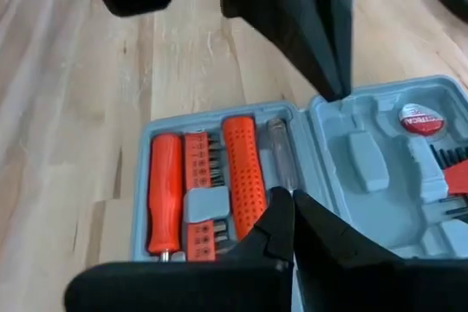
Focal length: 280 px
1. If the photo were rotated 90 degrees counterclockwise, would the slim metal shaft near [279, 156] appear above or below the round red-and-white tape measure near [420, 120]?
below
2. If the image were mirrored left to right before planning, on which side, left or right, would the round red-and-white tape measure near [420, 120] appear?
left
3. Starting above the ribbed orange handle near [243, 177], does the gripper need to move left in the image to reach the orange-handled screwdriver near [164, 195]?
yes
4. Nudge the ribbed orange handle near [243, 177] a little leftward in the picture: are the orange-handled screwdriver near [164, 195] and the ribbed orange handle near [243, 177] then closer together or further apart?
closer together
